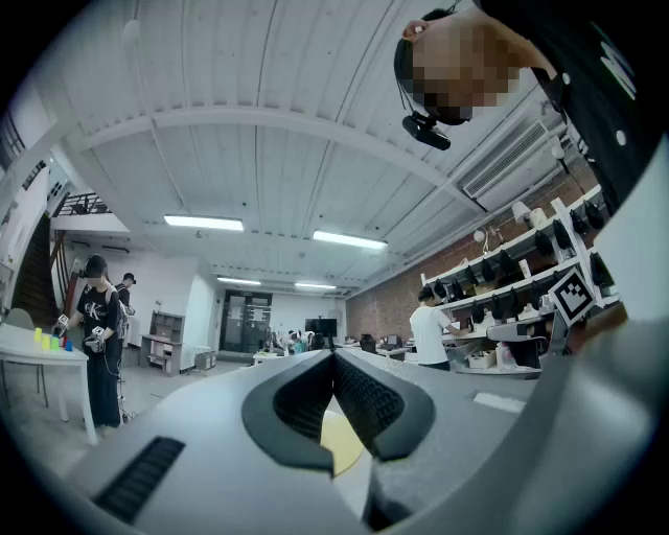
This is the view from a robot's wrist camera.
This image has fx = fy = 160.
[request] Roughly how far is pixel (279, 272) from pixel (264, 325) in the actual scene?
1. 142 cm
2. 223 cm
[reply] 2
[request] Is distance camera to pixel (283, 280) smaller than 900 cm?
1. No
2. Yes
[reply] 2
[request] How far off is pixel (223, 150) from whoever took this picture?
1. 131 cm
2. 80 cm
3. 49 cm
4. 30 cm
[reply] 1
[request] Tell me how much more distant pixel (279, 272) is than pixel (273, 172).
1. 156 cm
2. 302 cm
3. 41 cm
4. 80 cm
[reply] 2
